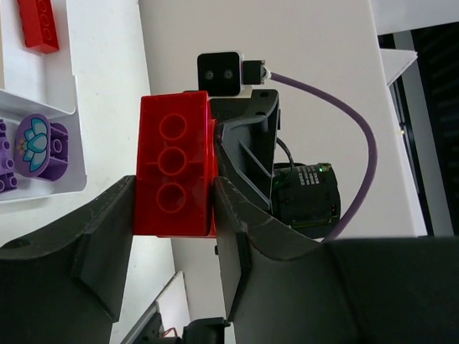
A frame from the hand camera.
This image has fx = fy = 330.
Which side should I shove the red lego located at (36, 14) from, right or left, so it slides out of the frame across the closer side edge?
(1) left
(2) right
(2) right
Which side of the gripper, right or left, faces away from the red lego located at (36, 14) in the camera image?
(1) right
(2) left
(1) right
